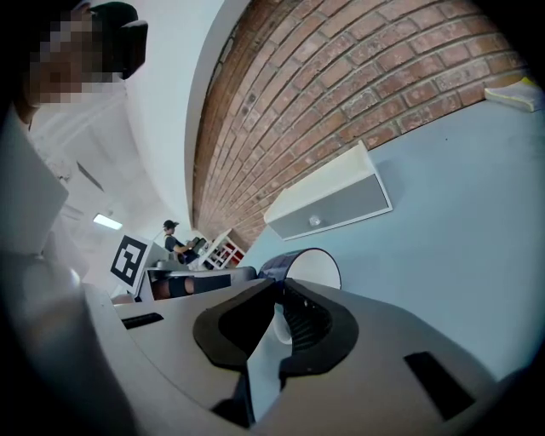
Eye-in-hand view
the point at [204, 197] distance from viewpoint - 138.6 cm
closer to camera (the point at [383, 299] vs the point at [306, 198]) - The point at [383, 299]
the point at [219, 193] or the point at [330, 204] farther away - The point at [219, 193]
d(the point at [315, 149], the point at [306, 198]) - 33.3 cm
